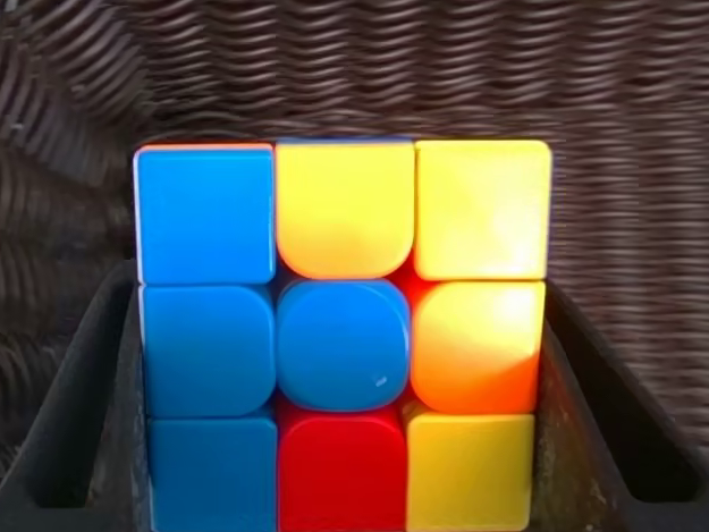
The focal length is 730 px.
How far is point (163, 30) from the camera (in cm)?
19.5
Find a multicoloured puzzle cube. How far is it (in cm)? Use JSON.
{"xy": [344, 255], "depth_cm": 11.0}
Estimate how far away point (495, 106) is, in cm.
23.6
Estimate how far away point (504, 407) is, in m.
0.112
